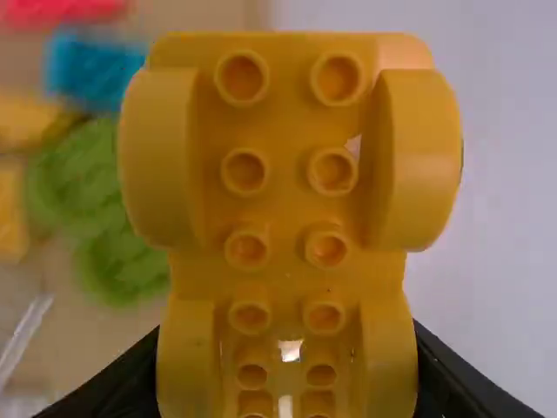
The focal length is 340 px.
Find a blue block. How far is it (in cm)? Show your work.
Pixel: (90, 73)
Endpoints: (84, 109), (99, 41)
Size in pixels = sqrt((99 - 84)^2 + (109 - 41)^2) = 70 px
True size ≈ 3.4 cm
Distance from the camera = focal length * true size / size in pixels = 340 * 3.4 / 70 = 16.5 cm
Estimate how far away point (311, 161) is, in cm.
6.4
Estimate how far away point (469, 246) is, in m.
0.203
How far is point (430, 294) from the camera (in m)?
0.207
